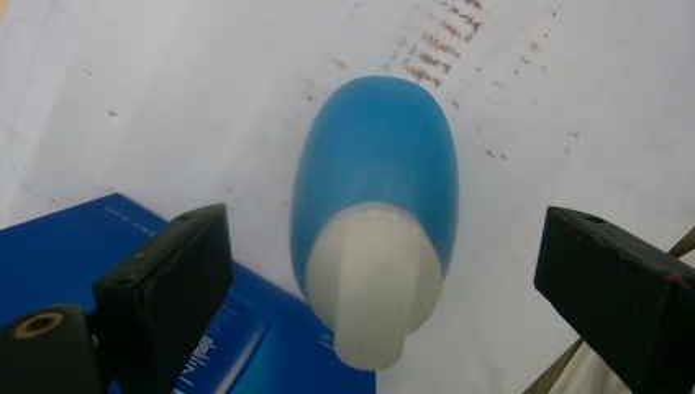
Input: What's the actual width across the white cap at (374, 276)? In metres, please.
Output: 0.032 metres
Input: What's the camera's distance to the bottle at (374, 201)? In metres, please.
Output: 0.089 metres
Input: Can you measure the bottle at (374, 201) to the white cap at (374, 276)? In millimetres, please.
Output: 20 millimetres
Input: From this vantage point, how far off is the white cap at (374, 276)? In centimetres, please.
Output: 7.7 centimetres
